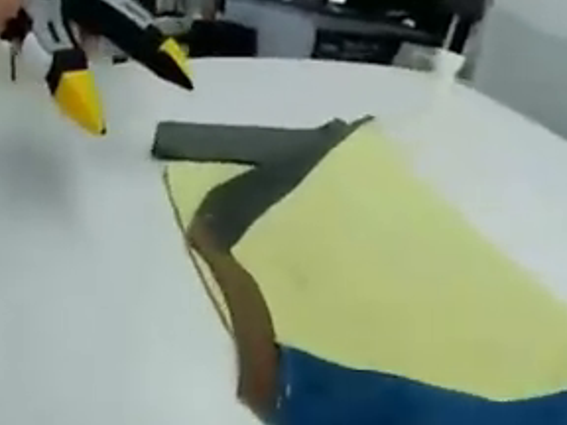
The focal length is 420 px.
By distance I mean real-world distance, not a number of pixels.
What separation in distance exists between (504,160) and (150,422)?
1.803 feet

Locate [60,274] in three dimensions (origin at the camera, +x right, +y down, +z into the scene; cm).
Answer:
(-14.0, 3.3, 23.0)

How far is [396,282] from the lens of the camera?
25.8cm

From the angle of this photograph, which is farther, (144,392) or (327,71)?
(327,71)

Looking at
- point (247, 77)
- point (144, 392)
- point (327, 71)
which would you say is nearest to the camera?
point (144, 392)

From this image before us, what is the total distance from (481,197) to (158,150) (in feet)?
1.076

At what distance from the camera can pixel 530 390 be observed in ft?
0.584

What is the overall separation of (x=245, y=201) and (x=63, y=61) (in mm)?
173

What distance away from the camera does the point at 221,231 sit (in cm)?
28.1

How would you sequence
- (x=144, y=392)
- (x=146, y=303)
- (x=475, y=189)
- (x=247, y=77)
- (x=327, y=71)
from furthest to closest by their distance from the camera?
(x=327, y=71) > (x=247, y=77) > (x=475, y=189) > (x=146, y=303) > (x=144, y=392)

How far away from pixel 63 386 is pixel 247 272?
124 millimetres

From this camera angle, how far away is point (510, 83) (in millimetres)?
999

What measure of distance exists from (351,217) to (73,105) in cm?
22.0

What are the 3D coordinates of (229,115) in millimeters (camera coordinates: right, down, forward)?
(-66, -115, 484)

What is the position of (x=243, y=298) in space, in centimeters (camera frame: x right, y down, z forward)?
(-2.3, 4.7, 22.9)

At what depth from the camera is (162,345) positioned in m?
0.199

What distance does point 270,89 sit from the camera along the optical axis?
1.953ft

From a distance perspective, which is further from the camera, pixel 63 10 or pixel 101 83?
pixel 101 83

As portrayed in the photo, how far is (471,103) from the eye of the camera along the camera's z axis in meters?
0.806

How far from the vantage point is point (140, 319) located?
8.32 inches

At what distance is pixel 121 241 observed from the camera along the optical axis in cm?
26.5

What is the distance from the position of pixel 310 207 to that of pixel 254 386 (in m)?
0.165

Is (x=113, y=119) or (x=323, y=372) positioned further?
(x=113, y=119)
